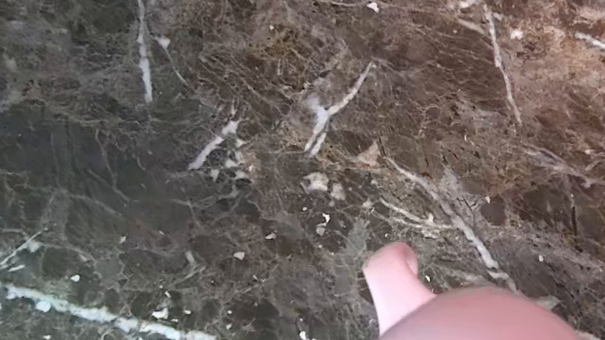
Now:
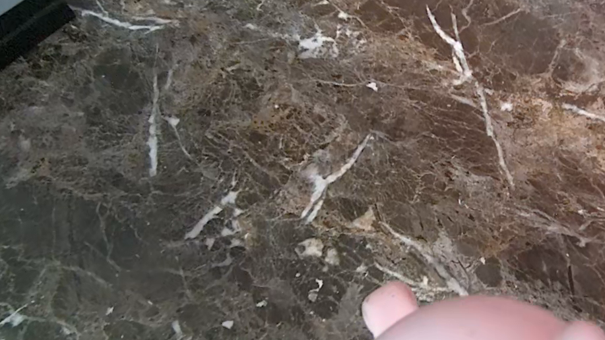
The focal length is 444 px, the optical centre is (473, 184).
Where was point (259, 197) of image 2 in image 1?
[260, 128]
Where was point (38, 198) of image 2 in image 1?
[34, 123]
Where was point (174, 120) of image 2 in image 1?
[164, 41]
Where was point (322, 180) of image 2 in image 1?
[324, 111]
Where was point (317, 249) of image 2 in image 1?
[322, 183]
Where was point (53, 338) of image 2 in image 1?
[71, 264]
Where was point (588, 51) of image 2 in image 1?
out of view
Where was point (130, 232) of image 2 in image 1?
[133, 162]
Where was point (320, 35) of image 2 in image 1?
out of view
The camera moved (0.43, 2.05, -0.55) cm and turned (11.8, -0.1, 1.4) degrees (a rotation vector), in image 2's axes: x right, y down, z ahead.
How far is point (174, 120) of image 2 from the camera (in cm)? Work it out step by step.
Same point in image 1: (164, 41)
Lens distortion: small, but non-square pixels can throw off triangulation
Depth ≈ 31.5 cm
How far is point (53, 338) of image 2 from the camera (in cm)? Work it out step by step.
Same point in image 1: (71, 264)
Lens distortion: small, but non-square pixels can throw off triangulation
Depth ≈ 25.0 cm
